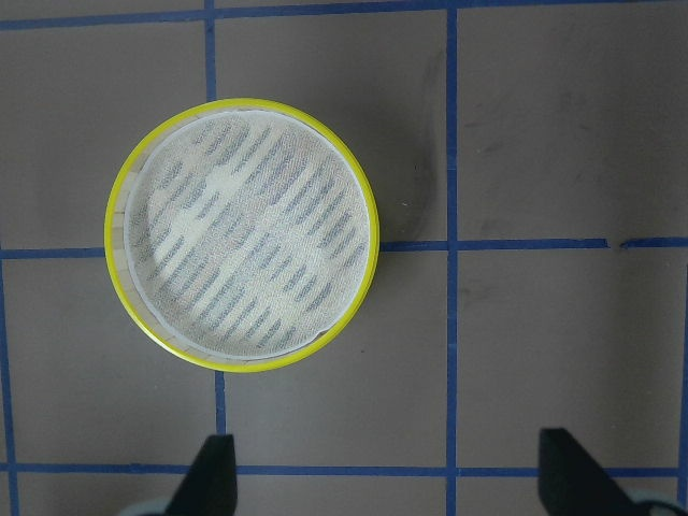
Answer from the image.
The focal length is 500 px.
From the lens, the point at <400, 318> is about 51.2 centimeters away.
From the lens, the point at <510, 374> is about 51.1 centimeters away.
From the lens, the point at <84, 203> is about 52.1 centimeters away.
